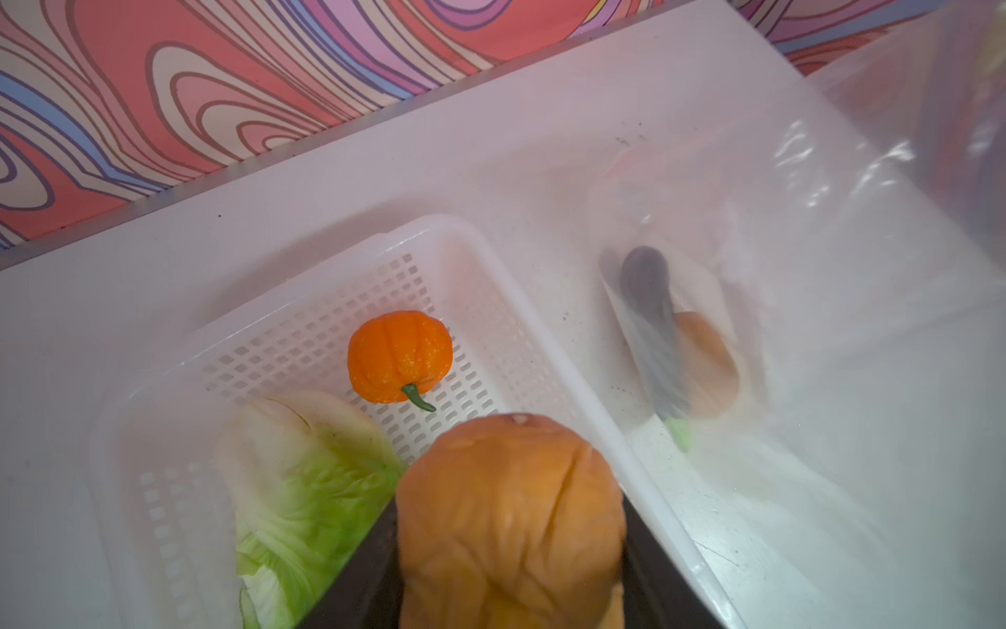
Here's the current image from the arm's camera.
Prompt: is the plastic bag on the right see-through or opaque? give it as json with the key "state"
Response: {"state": "see-through"}

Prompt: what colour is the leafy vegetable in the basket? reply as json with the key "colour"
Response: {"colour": "green"}

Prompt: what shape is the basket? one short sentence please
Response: the basket is a rectangle with rounded corners.

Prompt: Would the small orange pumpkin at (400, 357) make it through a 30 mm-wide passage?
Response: no

